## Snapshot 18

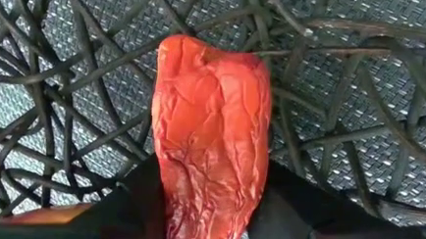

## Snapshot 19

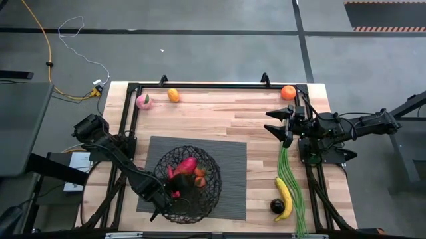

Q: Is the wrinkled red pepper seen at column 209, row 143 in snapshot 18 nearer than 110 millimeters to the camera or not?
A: Yes
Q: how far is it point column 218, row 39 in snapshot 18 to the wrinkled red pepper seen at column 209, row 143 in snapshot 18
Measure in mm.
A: 74 millimeters
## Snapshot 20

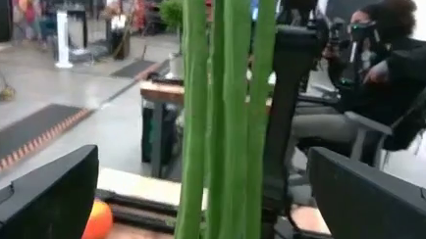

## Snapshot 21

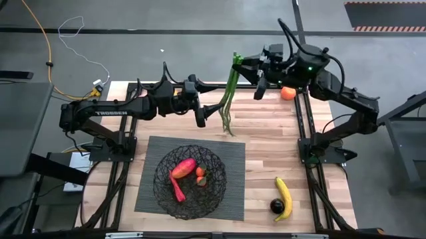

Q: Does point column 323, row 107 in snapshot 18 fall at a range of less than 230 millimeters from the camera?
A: Yes
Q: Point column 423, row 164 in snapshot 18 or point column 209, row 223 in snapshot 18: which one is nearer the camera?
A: Point column 209, row 223 in snapshot 18
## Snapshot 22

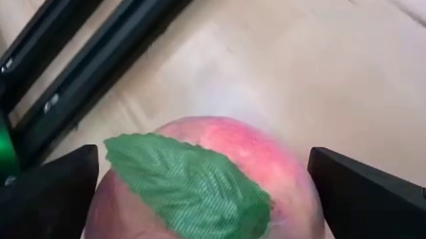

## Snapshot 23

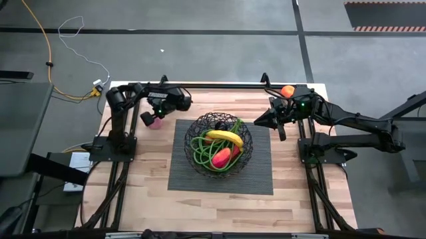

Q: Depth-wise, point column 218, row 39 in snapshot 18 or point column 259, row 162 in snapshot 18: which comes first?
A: Point column 259, row 162 in snapshot 18
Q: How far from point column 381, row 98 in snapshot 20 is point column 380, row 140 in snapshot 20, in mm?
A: 256 millimeters
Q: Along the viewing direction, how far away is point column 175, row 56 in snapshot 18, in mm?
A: 74 millimeters
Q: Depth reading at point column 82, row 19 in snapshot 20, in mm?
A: 5404 millimeters
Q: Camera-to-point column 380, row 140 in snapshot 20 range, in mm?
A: 1807 millimeters
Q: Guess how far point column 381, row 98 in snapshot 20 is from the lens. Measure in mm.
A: 1688 millimeters
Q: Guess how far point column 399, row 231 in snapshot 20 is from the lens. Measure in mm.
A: 74 millimeters
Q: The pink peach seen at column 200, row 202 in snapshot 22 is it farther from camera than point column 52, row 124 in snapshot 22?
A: No
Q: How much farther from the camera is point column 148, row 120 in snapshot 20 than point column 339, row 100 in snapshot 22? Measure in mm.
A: 2192 millimeters
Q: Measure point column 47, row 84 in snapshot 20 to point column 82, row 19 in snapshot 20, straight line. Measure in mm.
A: 1821 millimeters
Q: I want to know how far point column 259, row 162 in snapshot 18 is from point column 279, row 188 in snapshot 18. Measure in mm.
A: 7 millimeters
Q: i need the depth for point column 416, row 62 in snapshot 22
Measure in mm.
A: 122 millimeters
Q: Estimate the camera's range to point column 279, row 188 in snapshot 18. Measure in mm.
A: 75 millimeters
